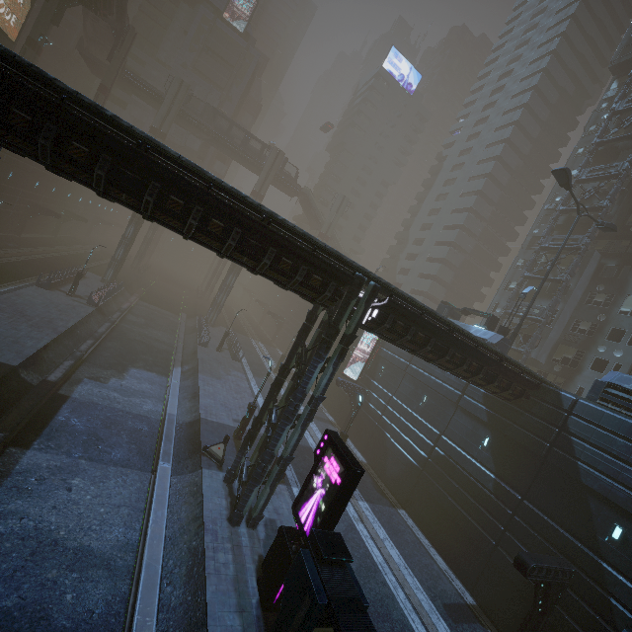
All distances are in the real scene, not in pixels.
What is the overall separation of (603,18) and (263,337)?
251 feet

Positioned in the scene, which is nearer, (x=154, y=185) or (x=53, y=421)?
(x=154, y=185)

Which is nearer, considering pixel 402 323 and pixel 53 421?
pixel 402 323

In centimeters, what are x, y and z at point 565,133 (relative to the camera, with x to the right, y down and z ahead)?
(4202, -3070, 5325)

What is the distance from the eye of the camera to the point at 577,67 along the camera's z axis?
51.0 metres

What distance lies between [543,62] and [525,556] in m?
67.3

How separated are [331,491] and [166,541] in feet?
24.5

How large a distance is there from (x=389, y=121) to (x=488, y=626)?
85.3 m

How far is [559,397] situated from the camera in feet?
56.1

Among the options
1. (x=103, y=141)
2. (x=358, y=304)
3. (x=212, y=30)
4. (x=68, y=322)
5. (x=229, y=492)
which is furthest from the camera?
(x=212, y=30)

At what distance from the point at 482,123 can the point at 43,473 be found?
240 feet

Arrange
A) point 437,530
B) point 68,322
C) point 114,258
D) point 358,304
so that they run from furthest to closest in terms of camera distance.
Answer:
point 114,258 → point 68,322 → point 437,530 → point 358,304

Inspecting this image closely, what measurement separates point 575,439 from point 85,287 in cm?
4375

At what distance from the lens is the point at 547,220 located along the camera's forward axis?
125 feet

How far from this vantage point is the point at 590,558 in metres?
13.7

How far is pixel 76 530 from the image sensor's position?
11422 mm

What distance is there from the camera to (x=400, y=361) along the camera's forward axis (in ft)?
93.2

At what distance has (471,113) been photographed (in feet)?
198

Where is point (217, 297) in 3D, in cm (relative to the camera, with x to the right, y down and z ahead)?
(-1406, -261, 4522)

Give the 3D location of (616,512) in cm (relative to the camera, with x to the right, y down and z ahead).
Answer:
(1311, 854, 1377)

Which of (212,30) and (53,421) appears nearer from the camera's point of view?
(53,421)

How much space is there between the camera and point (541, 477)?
54.1 ft

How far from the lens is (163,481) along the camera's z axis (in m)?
14.6
